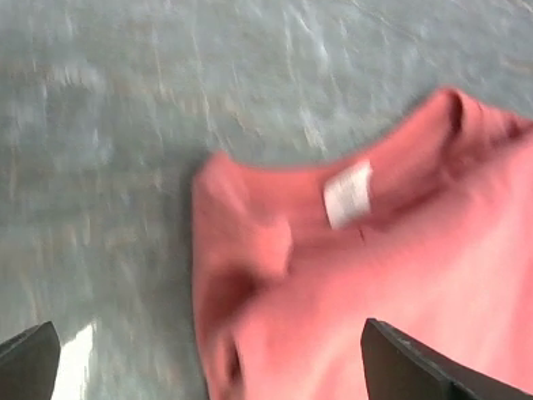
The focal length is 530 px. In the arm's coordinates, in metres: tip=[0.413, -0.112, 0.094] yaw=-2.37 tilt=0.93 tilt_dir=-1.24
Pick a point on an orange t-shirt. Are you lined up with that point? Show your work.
Orange t-shirt: pixel (426, 233)
Spot straight below the gripper: (111, 304)
Gap right in the image ~ 0.130 m
Gap up in the image ~ 0.029 m
Image right, in the arm's axes = (cos(yaw), sin(yaw)) = (cos(-2.37), sin(-2.37)) = (-0.717, -0.697)
Image up, in the arm's axes = (-sin(yaw), cos(yaw)) = (0.697, -0.717)
Move = gap right * image right + gap up * image up = 0.130 * (-0.717, -0.697) + 0.029 * (0.697, -0.717) = (-0.073, -0.111) m
Goal = tip + move = (0.413, -0.112) + (-0.073, -0.111) = (0.340, -0.223) m
Length of the move = sqrt((-0.073)**2 + (-0.111)**2) = 0.133 m
Lined up (within 0.02 m)? 0.133 >= 0.02, so no
